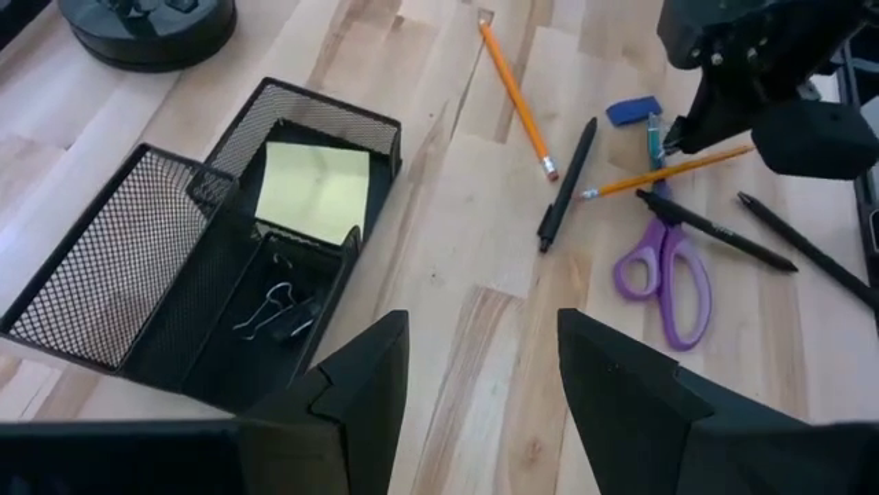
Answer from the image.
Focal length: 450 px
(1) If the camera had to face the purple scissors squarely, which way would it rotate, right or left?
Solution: right
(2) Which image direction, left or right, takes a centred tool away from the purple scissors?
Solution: left
